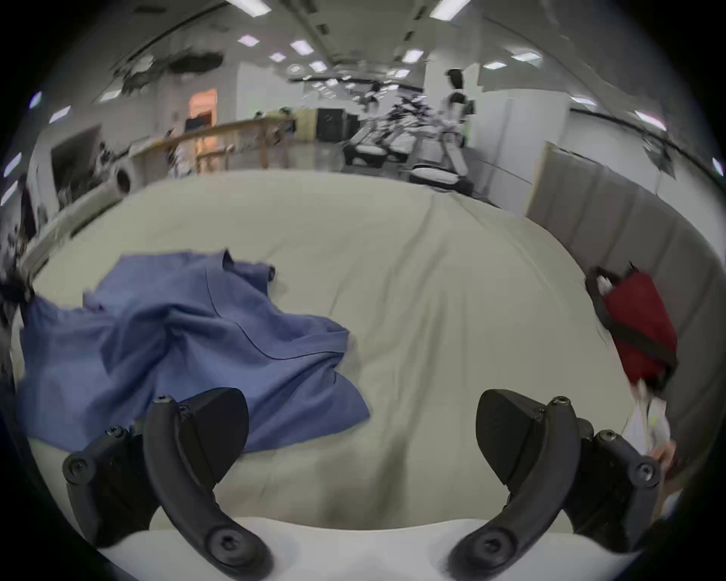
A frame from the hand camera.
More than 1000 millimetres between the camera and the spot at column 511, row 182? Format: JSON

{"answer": true}

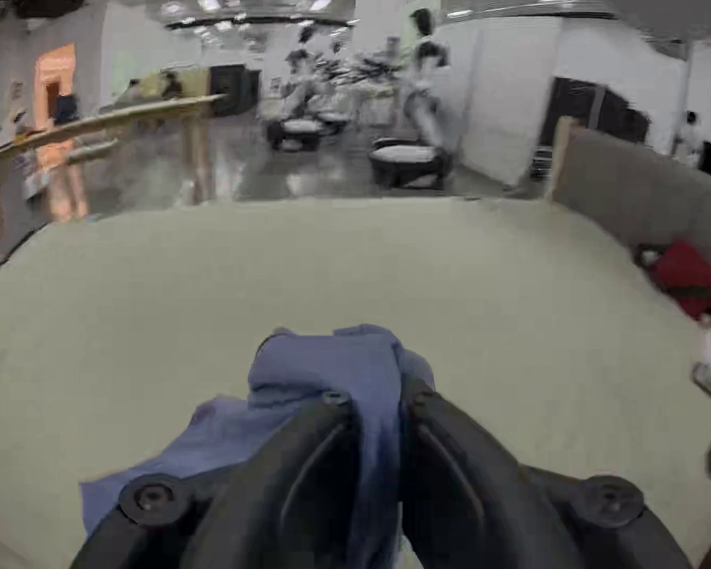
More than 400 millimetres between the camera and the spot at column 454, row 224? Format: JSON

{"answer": true}

